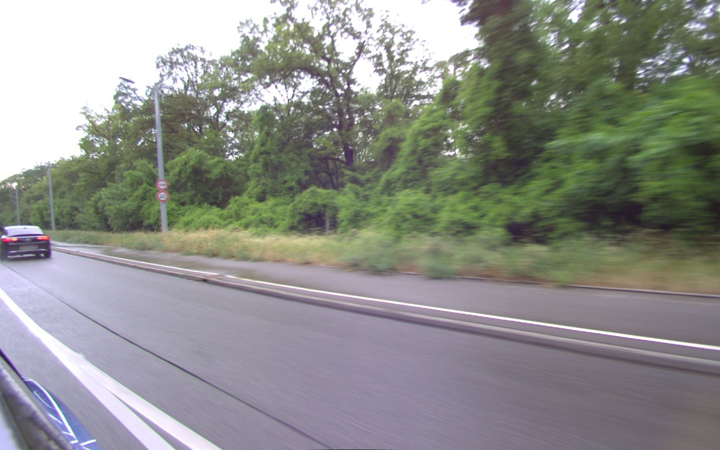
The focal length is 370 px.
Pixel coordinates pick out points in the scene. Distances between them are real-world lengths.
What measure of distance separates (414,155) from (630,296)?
13.5m

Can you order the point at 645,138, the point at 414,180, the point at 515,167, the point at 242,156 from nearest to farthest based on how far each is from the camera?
the point at 645,138 → the point at 515,167 → the point at 414,180 → the point at 242,156

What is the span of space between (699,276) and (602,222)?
313cm

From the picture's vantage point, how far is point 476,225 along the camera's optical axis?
11.3 metres

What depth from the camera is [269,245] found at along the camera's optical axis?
13.4 meters

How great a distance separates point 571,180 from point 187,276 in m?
10.9

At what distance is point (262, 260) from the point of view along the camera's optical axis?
13.3 meters

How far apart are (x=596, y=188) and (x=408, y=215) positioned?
17.8ft

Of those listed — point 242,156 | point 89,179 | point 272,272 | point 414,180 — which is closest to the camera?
point 272,272

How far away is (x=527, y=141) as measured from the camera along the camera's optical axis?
39.4 ft

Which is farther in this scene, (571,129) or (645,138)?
(571,129)

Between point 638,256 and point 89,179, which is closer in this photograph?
point 638,256

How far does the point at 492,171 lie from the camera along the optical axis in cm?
1294

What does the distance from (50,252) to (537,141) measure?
70.2 ft

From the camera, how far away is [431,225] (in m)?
12.9

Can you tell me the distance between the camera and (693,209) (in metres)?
6.95

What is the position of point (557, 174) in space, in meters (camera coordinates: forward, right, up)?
(10.57, 5.72, 1.35)

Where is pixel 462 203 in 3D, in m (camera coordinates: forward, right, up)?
(11.55, 3.33, 0.60)

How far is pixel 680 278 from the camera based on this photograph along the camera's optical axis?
6.29m

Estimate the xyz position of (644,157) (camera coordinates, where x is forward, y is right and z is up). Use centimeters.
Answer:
(696, 539, 120)

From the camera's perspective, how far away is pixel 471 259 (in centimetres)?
853

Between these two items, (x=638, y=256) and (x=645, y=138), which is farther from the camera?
(x=645, y=138)

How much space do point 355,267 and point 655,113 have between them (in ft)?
24.1
